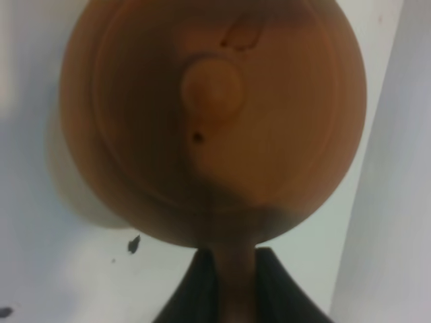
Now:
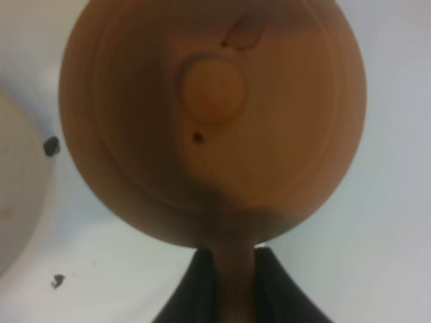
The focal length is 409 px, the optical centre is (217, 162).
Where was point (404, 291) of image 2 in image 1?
out of view
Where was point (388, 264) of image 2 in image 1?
out of view
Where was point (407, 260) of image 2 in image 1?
out of view
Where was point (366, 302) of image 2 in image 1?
out of view
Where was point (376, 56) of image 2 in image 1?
out of view
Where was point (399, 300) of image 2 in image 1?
out of view
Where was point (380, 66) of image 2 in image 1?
out of view
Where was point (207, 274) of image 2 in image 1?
on the gripper
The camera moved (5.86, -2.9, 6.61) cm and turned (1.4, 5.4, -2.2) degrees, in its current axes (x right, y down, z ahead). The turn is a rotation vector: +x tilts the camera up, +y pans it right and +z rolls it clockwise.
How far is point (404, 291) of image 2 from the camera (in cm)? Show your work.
In image 1: out of view, so can't triangulate
Depth by eye ≈ 38.2 cm
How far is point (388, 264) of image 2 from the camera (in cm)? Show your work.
In image 1: out of view, so can't triangulate
Depth by eye ≈ 37.6 cm
